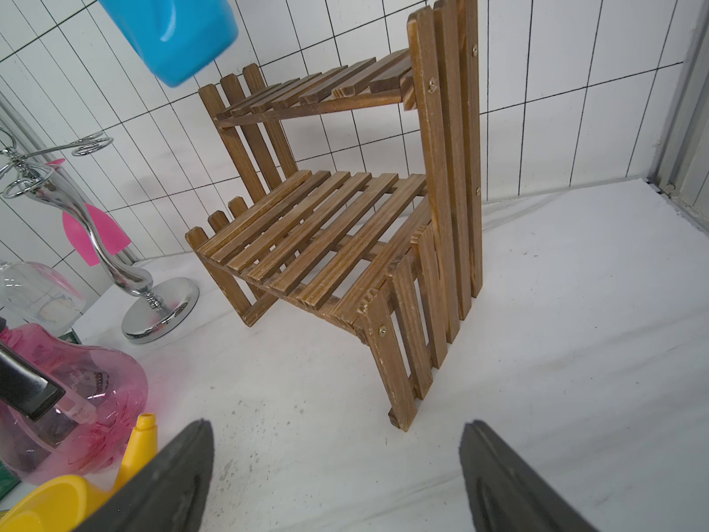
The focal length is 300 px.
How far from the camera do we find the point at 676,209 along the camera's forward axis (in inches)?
16.69

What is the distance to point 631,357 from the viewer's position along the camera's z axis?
0.30 m

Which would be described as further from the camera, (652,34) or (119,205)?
(119,205)

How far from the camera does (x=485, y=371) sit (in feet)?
1.07

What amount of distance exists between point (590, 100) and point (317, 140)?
42.4cm

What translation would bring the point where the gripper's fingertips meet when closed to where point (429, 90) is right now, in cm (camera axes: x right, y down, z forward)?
(5.6, -16.4, 11.4)

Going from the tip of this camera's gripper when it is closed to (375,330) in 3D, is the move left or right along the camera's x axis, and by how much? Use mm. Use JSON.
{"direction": "right", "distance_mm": 20}

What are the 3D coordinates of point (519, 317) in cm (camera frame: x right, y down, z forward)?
(19.4, 5.7, 36.4)

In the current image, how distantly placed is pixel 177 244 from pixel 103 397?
489mm

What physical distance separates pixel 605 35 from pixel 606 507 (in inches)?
19.53

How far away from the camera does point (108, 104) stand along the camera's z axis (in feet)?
1.88

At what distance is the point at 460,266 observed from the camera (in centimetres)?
32.4

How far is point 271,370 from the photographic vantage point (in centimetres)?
40.3

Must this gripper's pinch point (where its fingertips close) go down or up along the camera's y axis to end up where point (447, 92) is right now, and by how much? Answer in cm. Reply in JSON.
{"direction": "up", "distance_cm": 17.1}

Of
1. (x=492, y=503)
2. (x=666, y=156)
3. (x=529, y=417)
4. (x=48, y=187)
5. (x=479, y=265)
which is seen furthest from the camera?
(x=666, y=156)

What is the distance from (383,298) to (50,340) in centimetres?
38.5

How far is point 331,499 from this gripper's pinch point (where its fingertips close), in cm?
23.7

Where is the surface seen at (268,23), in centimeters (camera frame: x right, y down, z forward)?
(-13.7, -35.9, 46.5)

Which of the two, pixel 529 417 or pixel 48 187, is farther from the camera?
pixel 48 187

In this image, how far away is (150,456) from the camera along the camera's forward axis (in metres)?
0.26

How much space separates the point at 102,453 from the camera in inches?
13.79

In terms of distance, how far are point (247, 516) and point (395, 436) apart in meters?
0.16

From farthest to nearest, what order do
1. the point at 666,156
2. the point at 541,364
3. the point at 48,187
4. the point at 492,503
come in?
the point at 666,156 > the point at 48,187 > the point at 541,364 > the point at 492,503

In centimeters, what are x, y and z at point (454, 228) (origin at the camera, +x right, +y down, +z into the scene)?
(9.6, -3.4, 29.4)

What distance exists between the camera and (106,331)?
587 millimetres

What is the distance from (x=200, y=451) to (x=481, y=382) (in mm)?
303
